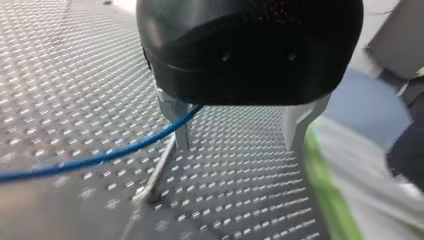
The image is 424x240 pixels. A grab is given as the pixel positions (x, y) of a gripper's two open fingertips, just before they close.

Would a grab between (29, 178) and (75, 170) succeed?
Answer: No

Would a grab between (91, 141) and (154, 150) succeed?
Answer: Yes

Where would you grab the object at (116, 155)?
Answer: [[67, 148], [95, 193]]

